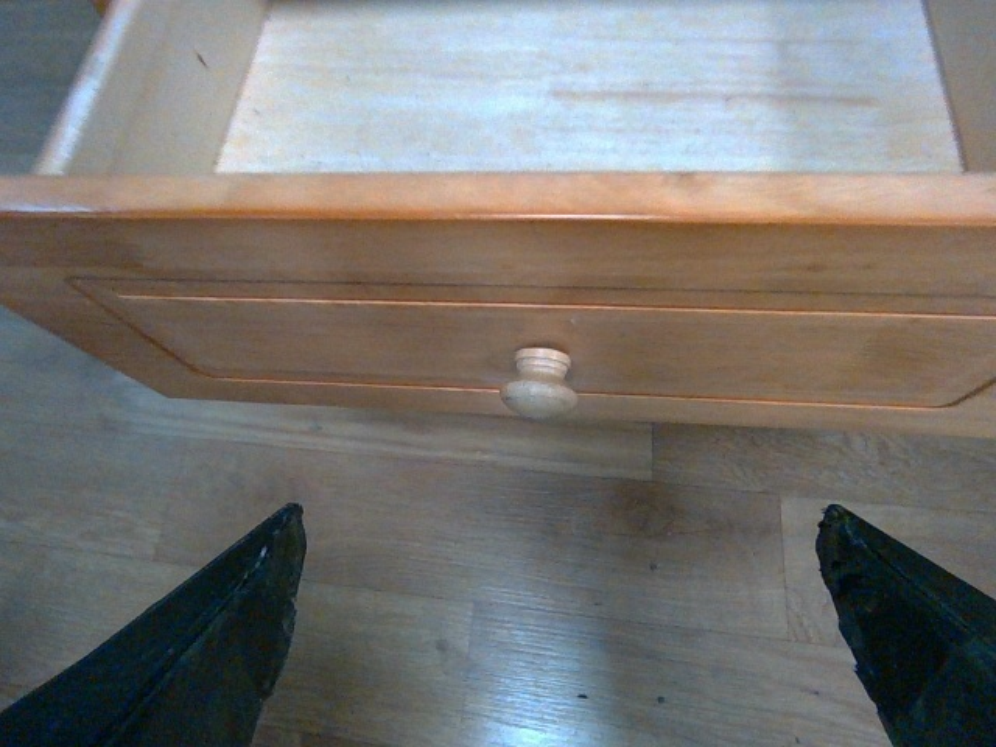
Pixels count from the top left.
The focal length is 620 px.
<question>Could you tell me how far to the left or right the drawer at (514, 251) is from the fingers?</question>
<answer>0.4 centimetres left</answer>
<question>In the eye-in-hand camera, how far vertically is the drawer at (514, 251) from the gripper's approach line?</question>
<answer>2.1 centimetres up</answer>
